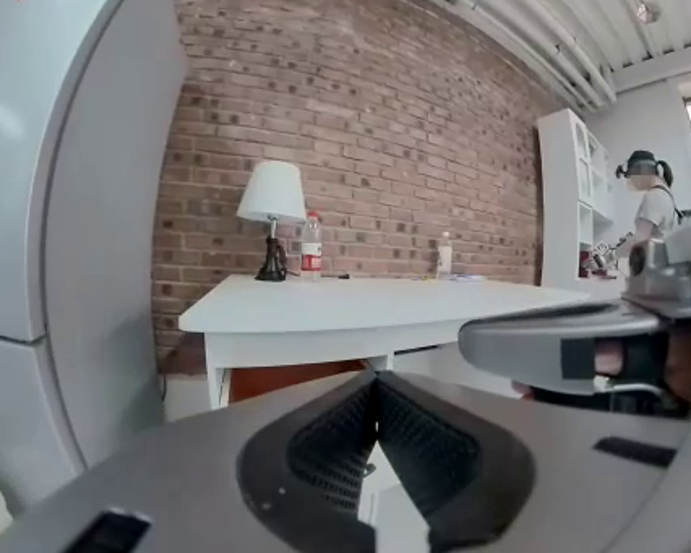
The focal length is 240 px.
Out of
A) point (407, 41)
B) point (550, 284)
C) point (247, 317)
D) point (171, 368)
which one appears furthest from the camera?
point (550, 284)

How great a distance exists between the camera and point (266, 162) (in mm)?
660

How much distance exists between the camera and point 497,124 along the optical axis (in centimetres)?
118.5

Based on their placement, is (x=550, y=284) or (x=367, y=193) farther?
(x=550, y=284)

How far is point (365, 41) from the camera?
0.871 metres

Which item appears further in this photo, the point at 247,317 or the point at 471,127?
the point at 471,127

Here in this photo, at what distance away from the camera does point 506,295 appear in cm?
61.9

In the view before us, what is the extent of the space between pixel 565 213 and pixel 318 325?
1.696 m

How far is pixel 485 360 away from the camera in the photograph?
0.401ft

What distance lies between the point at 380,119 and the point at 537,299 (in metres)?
0.938

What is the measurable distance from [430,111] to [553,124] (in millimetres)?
1021

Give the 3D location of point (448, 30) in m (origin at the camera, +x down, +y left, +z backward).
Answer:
(-1.528, -0.613, -1.009)

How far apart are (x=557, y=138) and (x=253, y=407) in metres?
2.028

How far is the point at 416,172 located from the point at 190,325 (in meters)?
1.056

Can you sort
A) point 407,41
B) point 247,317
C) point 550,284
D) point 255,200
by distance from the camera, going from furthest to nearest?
point 550,284 → point 407,41 → point 255,200 → point 247,317

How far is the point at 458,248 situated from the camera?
1155 mm

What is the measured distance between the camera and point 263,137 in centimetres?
81.3

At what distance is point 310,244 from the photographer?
753 millimetres

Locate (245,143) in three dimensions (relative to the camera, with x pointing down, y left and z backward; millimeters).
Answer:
(-478, 374, -797)

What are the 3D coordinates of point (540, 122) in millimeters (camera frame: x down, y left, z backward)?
(-1080, -1379, -1229)

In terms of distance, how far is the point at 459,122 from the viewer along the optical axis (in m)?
1.088

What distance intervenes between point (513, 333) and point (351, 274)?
0.881 meters
